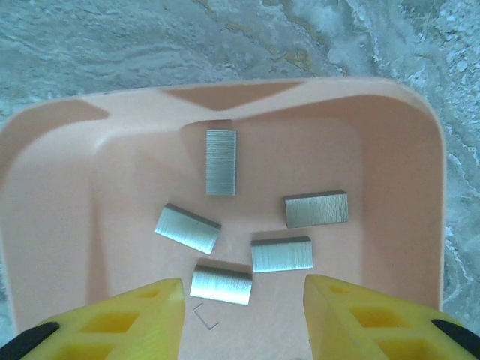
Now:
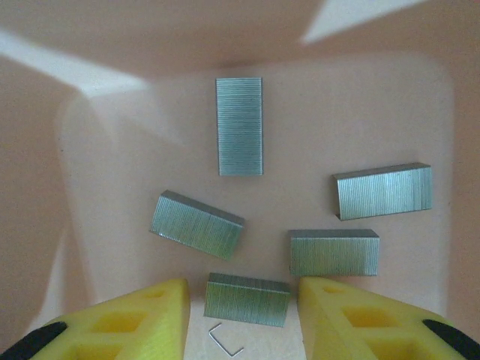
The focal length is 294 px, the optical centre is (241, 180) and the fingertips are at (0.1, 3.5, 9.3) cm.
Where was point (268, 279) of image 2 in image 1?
[237, 270]
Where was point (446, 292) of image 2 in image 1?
[361, 279]
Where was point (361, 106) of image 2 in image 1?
[304, 152]
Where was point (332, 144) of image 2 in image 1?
[284, 175]
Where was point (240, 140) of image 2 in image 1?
[220, 171]
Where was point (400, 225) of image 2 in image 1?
[327, 232]
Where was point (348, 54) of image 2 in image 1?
[295, 119]
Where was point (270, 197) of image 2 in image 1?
[240, 210]
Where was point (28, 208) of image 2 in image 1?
[67, 214]
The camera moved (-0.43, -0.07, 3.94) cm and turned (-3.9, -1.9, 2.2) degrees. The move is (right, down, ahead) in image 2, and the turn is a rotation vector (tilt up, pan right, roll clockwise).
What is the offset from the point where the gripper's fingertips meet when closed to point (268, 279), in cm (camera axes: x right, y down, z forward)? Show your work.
In image 1: (237, 270)
Lens distortion: small
Corrected for the turn = (237, 270) rotated by (3.9, 1.9, -2.2) degrees = (250, 248)
Shift in y = 248 - 279 = -31 px
Pixels from centre = 248 - 180 = 68 px
Depth = (focal length * move down - pixels from centre * move ahead) / shift = (294 * (-0.07) - 68 * 3.94) / (-31) = (-20.58 - 267.92) / (-31) = -288.5 / (-31) = 9.3 cm
Right of the camera = (x - centre x) * depth / focal length = (268 - 241) * 9.3 / 294 = 0.9 cm
Down from the camera = (y - centre y) * depth / focal length = (279 - 180) * 9.3 / 294 = 3.1 cm
From the fingertips = (right, down, depth) - fingertips = (0.9, 3.1, 9.3) - (0.1, 3.5, 9.3) = (0.8, -0.4, 0.0) cm
Between the fingers? yes
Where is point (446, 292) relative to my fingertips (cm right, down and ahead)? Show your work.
In image 1: (361, 279)
Lens distortion: small
Corrected for the turn = (361, 279) rotated by (3.9, 1.9, -2.2) degrees = (373, 254)
Shift in x = 373 - 446 = -73 px
Pixels from centre = 373 - 241 = 132 px
Depth = (focal length * move right - pixels from centre * move ahead) / shift = (294 * (-0.43) - 132 * 3.94) / (-73) = (-126.42 - 520.08) / (-73) = -646.5 / (-73) = 8.9 cm
Right of the camera = (x - centre x) * depth / focal length = (446 - 241) * 8.9 / 294 = 6.2 cm
Down from the camera = (y - centre y) * depth / focal length = (292 - 180) * 8.9 / 294 = 3.4 cm
From the fingertips = (right, down, depth) - fingertips = (6.2, 3.4, 8.9) - (0.1, 3.5, 9.3) = (6.1, -0.1, -0.4) cm
Between the fingers? no
